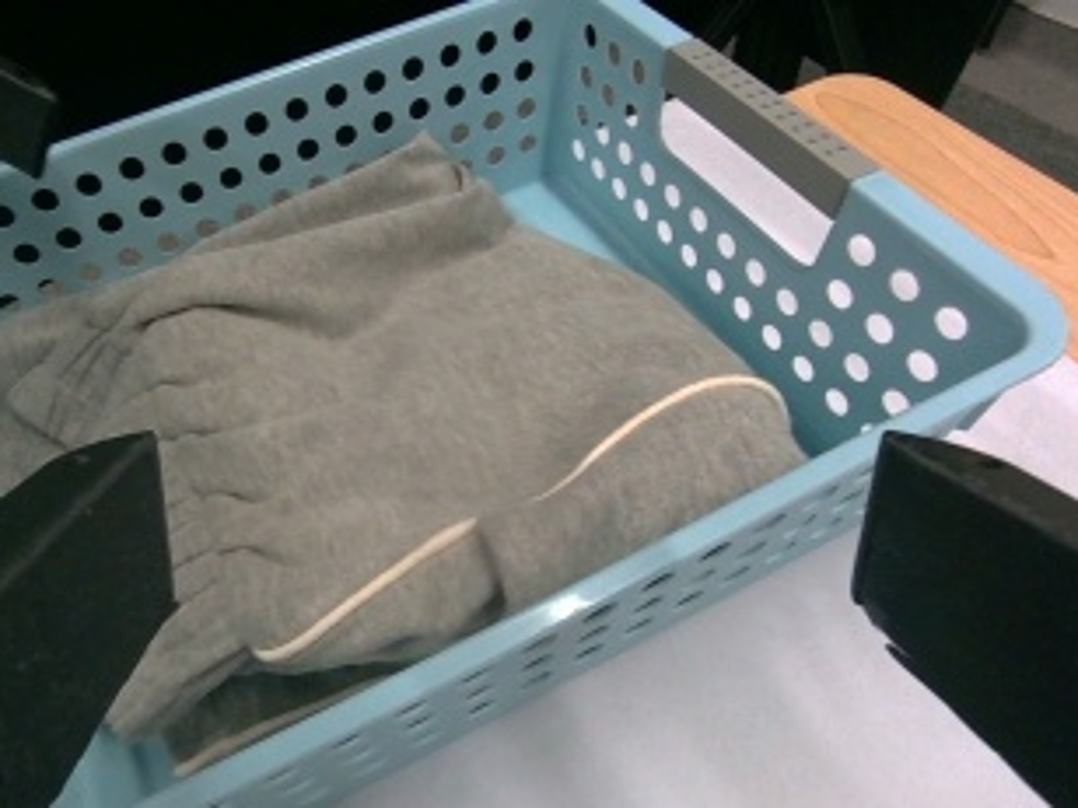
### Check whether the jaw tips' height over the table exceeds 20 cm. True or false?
false

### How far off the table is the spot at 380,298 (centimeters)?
2.3 cm

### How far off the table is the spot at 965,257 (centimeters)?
8.1 cm

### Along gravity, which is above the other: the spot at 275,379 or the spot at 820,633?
the spot at 275,379

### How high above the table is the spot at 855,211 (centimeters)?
7.6 cm

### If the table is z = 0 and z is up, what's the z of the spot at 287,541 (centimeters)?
5.4 cm

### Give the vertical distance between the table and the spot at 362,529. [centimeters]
4.8 cm

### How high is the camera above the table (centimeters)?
21.3 cm

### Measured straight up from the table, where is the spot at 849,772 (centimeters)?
0.0 cm

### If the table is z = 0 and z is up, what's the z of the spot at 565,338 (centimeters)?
3.5 cm

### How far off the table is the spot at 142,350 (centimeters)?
4.6 cm

